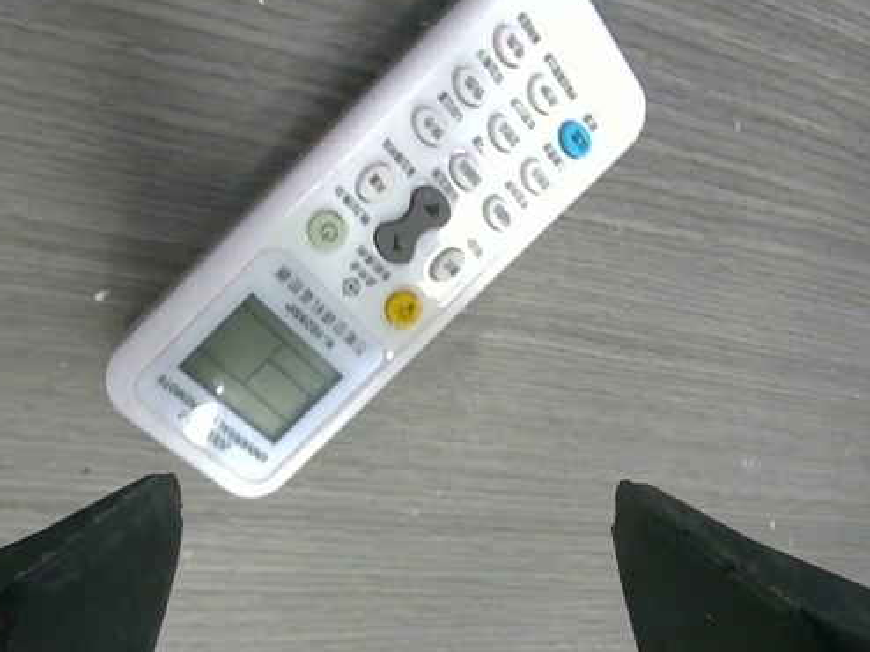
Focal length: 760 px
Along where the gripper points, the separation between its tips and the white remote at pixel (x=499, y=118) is 6.4 centimetres.
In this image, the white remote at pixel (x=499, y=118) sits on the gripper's right.
